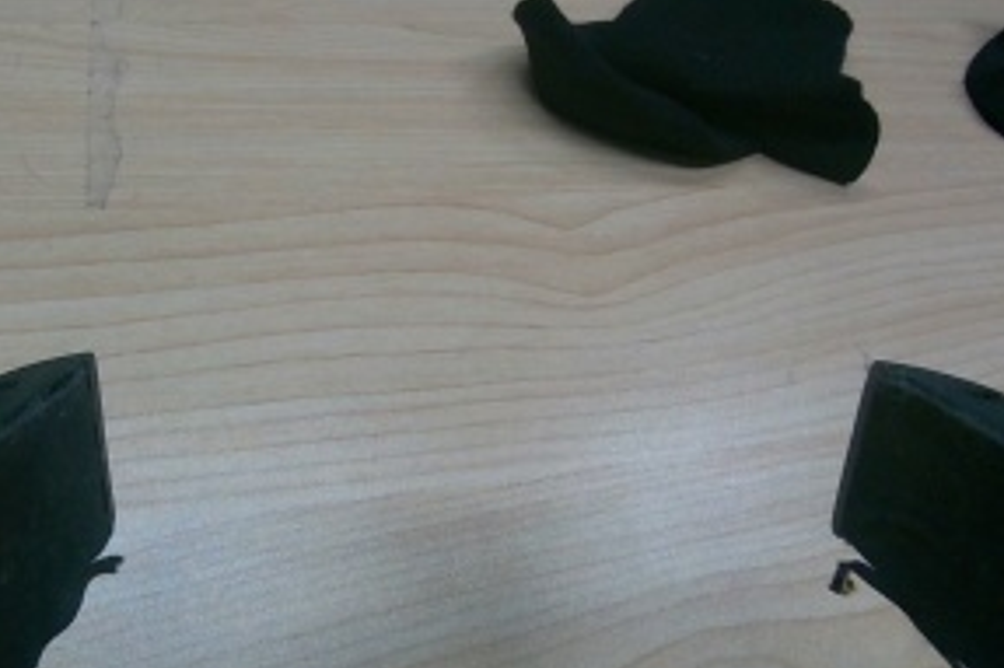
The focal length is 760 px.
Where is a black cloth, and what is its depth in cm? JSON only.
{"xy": [704, 78], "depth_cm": 22.6}
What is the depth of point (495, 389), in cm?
16.6
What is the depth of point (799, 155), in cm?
23.4
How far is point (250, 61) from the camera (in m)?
0.242
